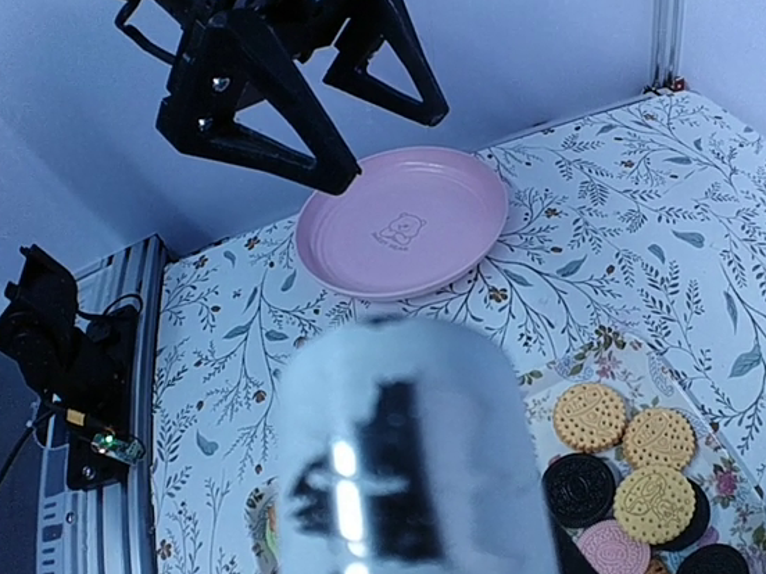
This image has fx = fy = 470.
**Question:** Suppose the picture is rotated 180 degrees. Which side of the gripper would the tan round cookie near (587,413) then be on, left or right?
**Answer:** left

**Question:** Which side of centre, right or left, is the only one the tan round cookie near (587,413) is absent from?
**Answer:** left

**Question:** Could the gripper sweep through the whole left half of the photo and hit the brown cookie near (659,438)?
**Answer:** no

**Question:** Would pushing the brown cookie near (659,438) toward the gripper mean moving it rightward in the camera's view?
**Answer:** no

